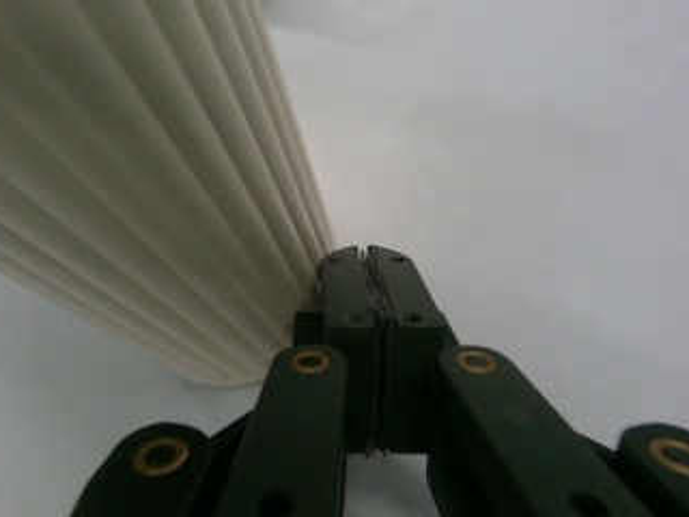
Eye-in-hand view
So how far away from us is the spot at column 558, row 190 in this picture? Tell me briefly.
Somewhere near 12.6 cm.
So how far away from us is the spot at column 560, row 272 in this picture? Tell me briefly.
Somewhere near 11.6 cm.
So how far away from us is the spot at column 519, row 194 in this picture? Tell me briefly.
Somewhere near 12.7 cm.
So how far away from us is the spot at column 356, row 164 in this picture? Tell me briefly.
Somewhere near 13.9 cm.
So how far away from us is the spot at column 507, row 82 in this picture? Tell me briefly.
Somewhere near 14.5 cm.
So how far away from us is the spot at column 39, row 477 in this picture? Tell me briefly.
Somewhere near 11.0 cm.
